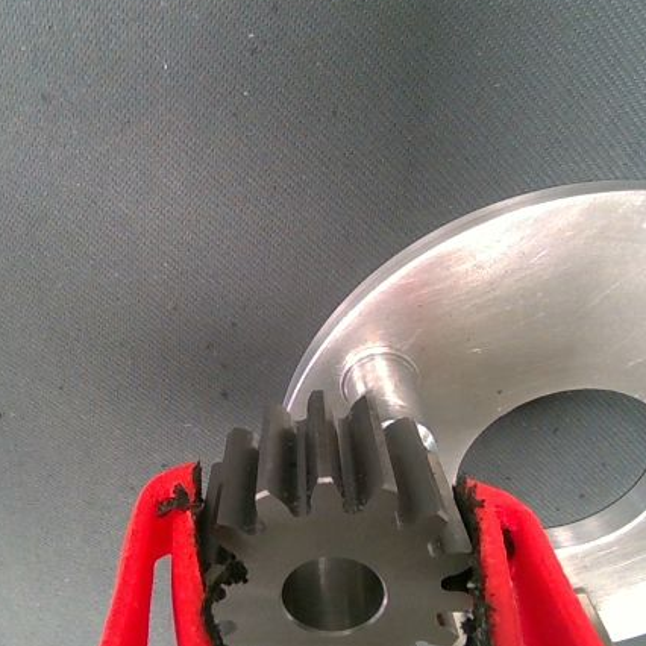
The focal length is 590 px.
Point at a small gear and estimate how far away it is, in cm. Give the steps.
Pixel: (337, 514)
Endpoints: (203, 539), (467, 539)
Span in the image = 467 − 203 = 264 px
Actual span ≈ 3.6 cm
Depth = focal length × actual span / span in the image = 590 × 3.6 / 264 = 8.0 cm
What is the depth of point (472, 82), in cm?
10.9
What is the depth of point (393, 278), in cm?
12.1
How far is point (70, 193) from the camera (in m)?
0.12
